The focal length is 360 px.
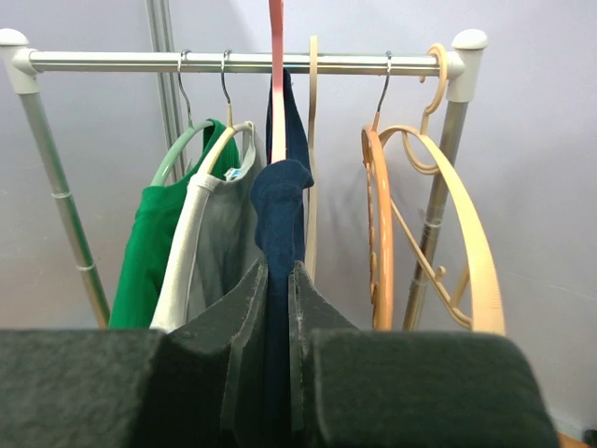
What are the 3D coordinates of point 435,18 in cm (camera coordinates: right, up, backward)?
(19.4, 28.4, -50.1)

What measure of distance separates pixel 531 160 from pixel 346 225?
0.323 meters

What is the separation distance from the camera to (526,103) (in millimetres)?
477

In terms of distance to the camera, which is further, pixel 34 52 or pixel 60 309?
pixel 60 309

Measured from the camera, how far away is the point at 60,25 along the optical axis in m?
0.625

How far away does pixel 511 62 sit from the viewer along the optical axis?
0.470m

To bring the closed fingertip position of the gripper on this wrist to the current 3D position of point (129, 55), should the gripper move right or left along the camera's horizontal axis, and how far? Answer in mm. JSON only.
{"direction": "left", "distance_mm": 170}

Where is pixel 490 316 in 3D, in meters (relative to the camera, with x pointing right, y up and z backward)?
(0.139, -0.068, -0.258)

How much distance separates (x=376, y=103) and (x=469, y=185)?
7.71 inches

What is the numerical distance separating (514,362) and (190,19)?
2.829 feet

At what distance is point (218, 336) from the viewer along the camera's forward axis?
2.93 inches

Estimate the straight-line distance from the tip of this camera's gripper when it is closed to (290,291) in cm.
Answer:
4.0

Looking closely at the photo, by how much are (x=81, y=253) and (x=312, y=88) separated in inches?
15.68

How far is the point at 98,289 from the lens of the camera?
1.798ft

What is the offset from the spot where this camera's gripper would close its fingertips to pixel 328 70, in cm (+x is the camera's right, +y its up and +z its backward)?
(3.9, 17.1, -21.3)

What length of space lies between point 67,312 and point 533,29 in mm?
940

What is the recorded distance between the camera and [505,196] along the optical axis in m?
0.532

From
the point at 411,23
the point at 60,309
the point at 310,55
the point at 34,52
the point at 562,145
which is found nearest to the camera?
the point at 310,55

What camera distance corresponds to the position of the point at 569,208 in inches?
19.39

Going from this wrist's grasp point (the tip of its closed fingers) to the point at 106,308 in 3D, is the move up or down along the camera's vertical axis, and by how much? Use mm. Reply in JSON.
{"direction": "down", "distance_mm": 118}

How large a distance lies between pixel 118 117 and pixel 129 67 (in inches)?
16.01

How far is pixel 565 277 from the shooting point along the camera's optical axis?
1.728 feet

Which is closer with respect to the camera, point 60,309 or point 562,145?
point 562,145

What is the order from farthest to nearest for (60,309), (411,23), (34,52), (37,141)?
(60,309), (411,23), (37,141), (34,52)

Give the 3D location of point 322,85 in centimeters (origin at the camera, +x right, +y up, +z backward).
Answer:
(4.6, 23.6, -62.6)

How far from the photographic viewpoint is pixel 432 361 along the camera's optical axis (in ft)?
0.106

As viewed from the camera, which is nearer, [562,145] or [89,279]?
[562,145]
